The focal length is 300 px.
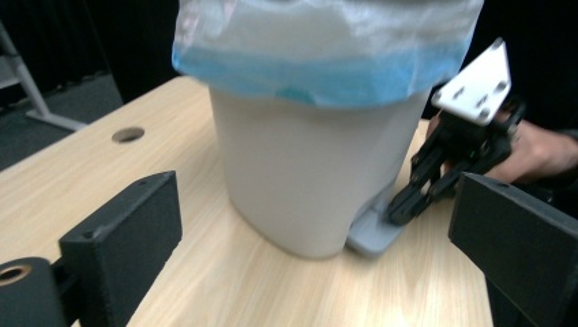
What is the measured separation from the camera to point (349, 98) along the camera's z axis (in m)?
0.177

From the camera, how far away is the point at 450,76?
0.224m

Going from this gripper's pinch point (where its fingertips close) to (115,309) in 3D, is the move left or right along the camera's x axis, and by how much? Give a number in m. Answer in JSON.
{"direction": "left", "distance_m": 0.046}

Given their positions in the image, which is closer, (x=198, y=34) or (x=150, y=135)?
(x=198, y=34)

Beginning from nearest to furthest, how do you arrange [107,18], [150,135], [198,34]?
[198,34], [150,135], [107,18]

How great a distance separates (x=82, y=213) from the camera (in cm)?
34.6

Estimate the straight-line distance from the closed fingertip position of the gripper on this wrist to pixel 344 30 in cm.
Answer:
9.2

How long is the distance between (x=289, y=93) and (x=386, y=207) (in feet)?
0.651

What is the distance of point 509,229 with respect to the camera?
2.88 inches

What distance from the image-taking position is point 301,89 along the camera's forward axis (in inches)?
7.13

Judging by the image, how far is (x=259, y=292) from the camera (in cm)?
27.6

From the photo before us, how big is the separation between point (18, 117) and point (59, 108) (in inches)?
8.14

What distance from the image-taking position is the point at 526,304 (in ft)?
0.226

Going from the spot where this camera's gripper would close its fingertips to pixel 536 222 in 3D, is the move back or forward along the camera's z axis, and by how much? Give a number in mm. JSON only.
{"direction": "back", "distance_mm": 47}

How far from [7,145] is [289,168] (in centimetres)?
196.2

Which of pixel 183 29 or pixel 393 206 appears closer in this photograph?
pixel 183 29

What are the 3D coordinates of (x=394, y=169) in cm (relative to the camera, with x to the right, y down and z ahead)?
(10.3, 0.6, 29.0)

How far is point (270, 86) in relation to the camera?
189mm

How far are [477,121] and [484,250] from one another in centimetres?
20.7

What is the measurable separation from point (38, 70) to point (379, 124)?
249.5 centimetres

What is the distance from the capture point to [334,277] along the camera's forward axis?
0.952ft

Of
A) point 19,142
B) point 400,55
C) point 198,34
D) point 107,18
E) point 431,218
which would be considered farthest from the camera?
point 19,142

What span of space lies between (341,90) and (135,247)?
0.140 m

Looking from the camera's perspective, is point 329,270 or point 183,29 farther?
point 329,270

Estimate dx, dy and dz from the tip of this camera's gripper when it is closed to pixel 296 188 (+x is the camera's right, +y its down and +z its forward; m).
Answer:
(-0.003, 0.014, 0.137)

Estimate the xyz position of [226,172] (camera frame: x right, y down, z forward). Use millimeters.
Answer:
(-68, 9, 324)

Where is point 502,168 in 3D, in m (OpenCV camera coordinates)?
(0.210, 0.004, 0.290)
